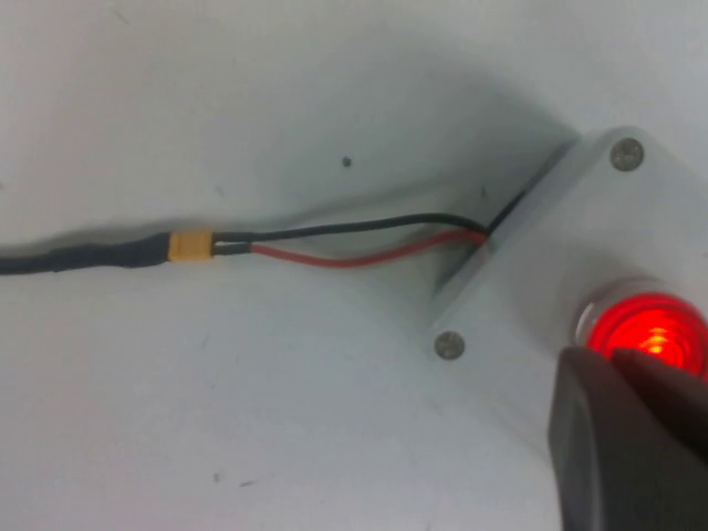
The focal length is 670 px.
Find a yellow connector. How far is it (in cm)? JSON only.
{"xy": [191, 246], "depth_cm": 24.7}
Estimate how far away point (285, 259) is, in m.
0.246
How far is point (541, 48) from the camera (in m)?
0.225
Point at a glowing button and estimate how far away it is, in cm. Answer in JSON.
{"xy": [653, 329], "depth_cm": 14.7}
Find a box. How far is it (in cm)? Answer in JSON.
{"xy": [553, 278], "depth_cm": 16.1}
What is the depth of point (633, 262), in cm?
15.7
